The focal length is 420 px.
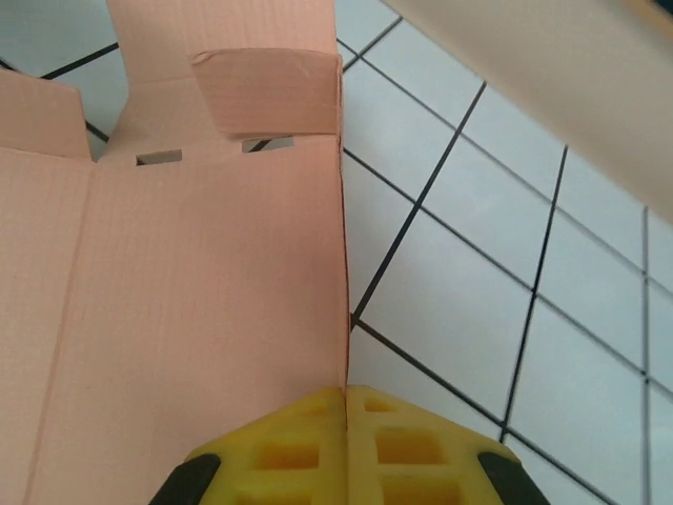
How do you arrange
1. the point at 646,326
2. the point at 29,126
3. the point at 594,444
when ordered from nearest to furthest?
the point at 29,126 → the point at 594,444 → the point at 646,326

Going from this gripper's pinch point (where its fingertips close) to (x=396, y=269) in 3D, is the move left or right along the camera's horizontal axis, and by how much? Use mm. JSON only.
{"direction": "right", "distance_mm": 33}

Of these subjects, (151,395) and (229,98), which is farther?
(229,98)

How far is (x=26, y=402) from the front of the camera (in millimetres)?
119

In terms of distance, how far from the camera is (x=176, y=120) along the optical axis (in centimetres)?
16.2

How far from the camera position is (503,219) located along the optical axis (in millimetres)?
305

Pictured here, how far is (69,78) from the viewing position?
21.5 cm

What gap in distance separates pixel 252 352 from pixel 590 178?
0.39 m

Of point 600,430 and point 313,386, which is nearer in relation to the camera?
point 313,386

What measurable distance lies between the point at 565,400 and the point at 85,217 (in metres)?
0.27

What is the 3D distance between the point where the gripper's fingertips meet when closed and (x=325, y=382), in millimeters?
26

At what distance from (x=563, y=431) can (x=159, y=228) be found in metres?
0.24

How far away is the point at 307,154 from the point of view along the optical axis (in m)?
0.15

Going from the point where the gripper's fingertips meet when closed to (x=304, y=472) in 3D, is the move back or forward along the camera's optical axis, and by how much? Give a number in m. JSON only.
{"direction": "back", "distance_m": 0.034}

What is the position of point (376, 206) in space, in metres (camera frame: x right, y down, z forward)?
(0.025, -0.031, 0.260)

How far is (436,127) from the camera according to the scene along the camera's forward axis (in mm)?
326

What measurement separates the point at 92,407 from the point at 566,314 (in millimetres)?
281

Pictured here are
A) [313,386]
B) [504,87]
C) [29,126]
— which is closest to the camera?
[313,386]

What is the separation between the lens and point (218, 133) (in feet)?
0.51

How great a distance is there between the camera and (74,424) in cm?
11.7

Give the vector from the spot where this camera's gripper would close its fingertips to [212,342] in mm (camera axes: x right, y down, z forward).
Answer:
(-39, -9, 31)

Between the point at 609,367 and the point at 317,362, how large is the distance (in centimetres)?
24.7

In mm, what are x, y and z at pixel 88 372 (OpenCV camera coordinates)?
(-73, 34, 122)

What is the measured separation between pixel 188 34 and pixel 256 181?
7.6cm

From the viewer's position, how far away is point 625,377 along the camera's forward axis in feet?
0.91

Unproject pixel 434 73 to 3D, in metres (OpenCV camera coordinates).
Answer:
(0.087, -0.162, 0.364)

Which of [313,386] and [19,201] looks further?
[19,201]
